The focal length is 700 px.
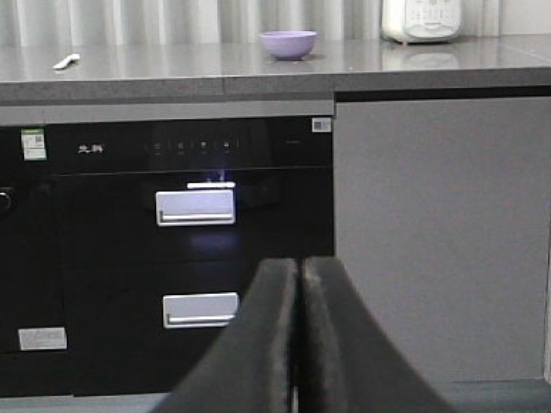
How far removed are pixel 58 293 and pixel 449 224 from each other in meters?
0.836

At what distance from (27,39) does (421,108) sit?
3.966 ft

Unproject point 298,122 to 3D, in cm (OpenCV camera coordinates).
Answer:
(4.7, -16.9, 141.5)

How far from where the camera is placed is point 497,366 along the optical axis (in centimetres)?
160.5

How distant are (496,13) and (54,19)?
1234 millimetres

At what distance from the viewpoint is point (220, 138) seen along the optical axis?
143.4 centimetres

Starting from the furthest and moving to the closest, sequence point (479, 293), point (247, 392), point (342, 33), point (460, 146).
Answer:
point (342, 33) > point (479, 293) > point (460, 146) > point (247, 392)

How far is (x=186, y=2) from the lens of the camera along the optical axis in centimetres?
198.2

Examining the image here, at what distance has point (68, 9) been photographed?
198.0cm

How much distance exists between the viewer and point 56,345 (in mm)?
1588

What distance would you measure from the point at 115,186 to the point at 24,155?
0.620 feet

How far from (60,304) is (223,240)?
0.375 meters

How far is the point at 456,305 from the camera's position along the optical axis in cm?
155.3

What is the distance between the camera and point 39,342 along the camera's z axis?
1.589 meters

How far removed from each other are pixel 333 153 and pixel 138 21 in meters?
0.873

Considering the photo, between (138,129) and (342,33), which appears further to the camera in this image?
(342,33)

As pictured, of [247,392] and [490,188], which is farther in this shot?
[490,188]

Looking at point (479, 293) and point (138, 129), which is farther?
point (479, 293)

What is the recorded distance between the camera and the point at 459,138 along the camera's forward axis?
141.1cm

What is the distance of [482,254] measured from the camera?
4.964 feet

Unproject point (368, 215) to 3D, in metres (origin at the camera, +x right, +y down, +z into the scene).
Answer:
(0.194, 0.018, 1.474)

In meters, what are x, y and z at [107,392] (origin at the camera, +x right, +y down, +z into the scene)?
(-0.368, 0.405, 1.628)

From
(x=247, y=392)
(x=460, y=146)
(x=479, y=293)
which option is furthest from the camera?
(x=479, y=293)
